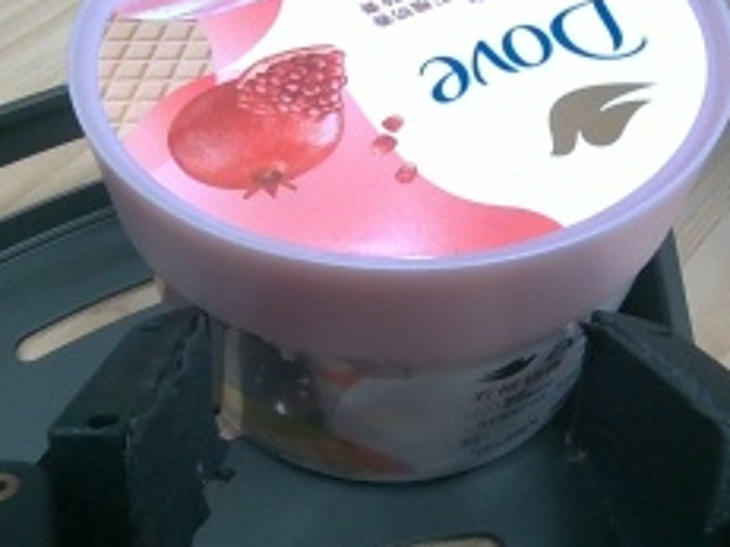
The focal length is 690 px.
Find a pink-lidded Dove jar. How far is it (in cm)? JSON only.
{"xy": [402, 137], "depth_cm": 8.9}
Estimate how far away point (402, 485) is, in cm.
13.7
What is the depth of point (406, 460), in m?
0.124
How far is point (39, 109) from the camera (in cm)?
14.4
